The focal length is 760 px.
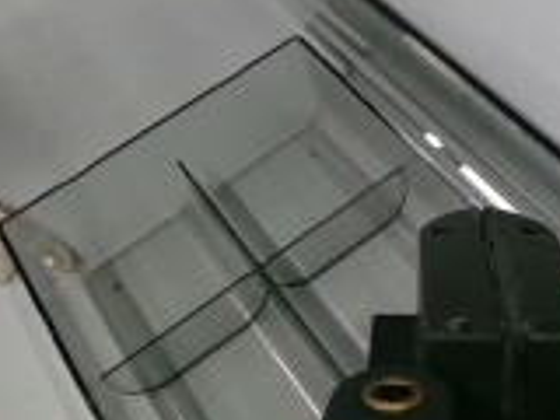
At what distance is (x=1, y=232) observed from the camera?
0.867 feet

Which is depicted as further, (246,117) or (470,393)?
(246,117)

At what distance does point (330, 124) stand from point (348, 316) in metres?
0.086

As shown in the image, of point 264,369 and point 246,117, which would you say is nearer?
point 264,369

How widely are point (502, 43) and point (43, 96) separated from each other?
209 millimetres

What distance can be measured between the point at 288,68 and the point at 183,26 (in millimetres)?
104

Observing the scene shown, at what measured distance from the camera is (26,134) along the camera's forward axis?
0.358m

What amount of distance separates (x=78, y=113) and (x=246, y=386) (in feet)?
0.528

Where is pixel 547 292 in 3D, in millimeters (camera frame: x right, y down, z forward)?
(29, 9, 79)

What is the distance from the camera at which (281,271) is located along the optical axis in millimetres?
263

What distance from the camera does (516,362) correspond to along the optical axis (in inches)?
2.87

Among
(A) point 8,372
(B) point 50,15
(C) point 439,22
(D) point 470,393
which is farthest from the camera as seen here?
(B) point 50,15

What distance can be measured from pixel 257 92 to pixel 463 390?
0.221 metres

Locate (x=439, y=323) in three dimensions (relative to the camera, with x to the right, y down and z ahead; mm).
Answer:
(16, 12, 76)

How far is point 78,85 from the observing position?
36.8cm

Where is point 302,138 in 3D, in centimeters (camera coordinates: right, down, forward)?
(1.0, -2.9, 31.2)

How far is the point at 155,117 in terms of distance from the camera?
0.343 meters

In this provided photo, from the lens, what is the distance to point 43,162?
0.346m

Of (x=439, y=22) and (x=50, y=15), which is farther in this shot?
(x=50, y=15)

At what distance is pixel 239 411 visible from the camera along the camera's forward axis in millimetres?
255

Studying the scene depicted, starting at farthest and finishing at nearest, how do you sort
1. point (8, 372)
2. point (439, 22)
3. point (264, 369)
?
1. point (439, 22)
2. point (8, 372)
3. point (264, 369)

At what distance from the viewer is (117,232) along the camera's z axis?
0.300 m

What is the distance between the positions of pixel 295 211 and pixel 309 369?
6.4cm
